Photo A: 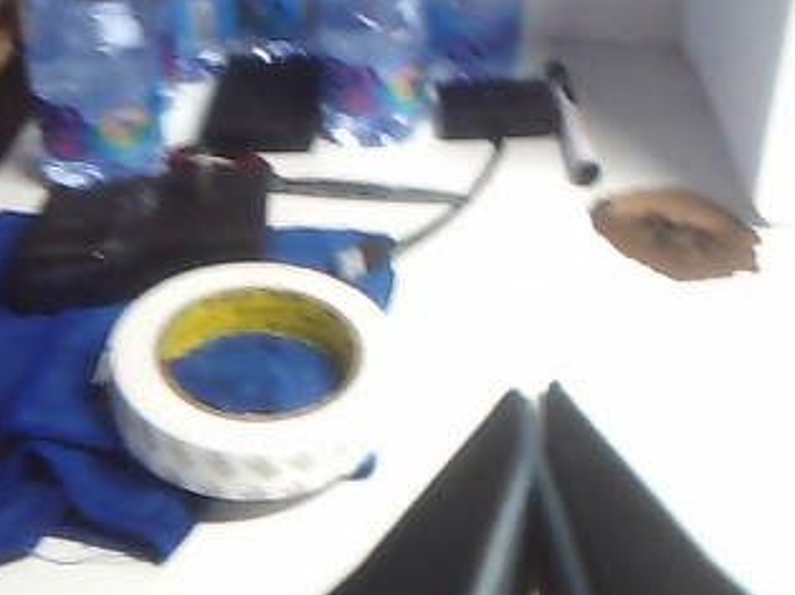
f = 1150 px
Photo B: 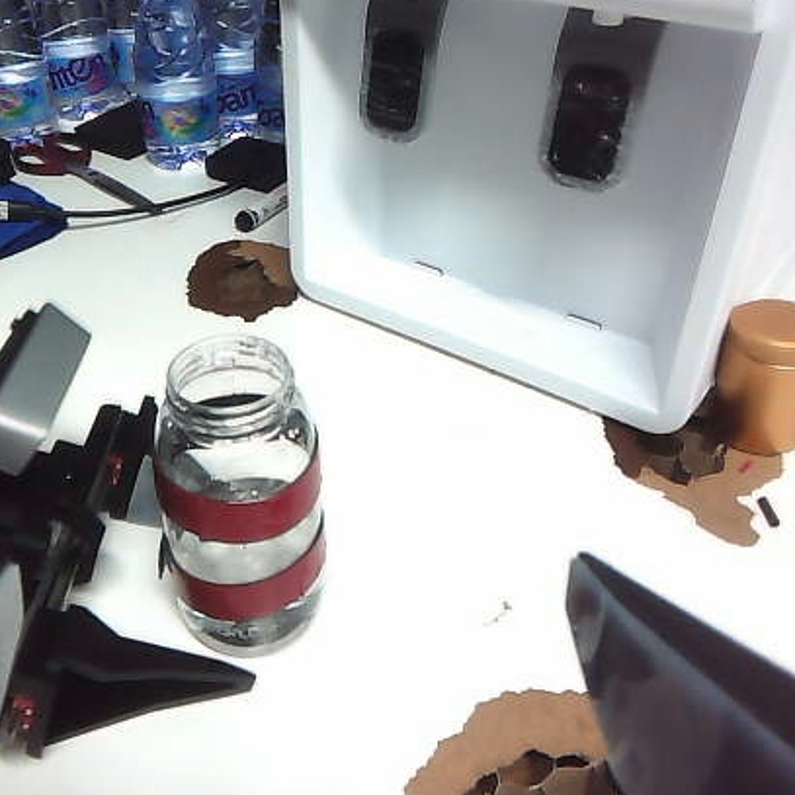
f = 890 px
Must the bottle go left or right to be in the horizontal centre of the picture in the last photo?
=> right
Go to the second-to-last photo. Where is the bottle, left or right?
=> left
